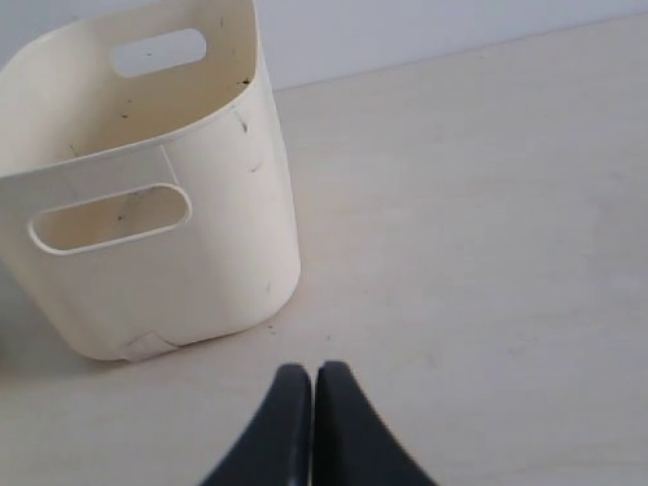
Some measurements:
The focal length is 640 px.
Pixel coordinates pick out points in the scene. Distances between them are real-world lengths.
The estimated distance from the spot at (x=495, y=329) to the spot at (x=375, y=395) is 7.5 cm.
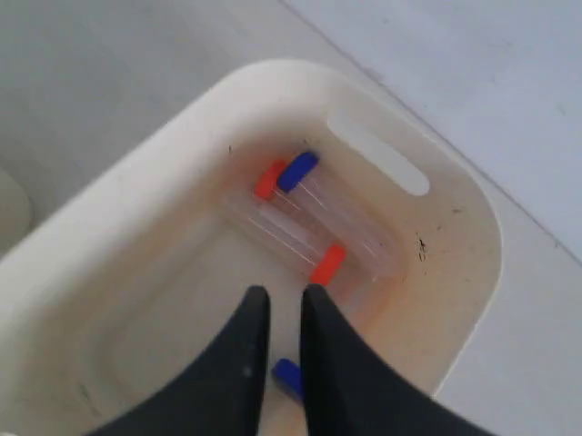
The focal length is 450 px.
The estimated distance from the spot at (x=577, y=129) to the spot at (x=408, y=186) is 13.6 cm.
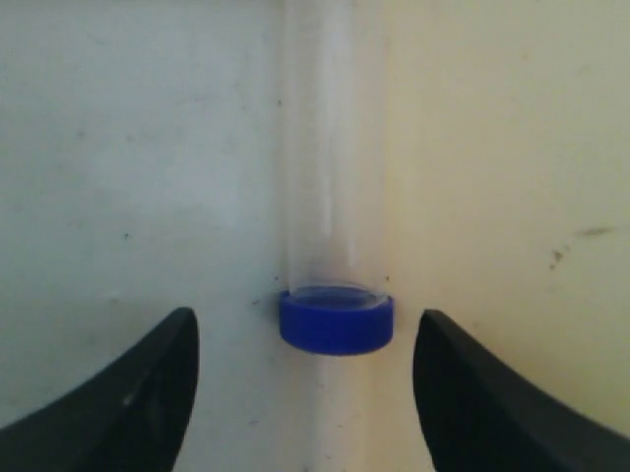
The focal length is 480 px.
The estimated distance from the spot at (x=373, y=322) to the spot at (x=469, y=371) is 3.7 cm.
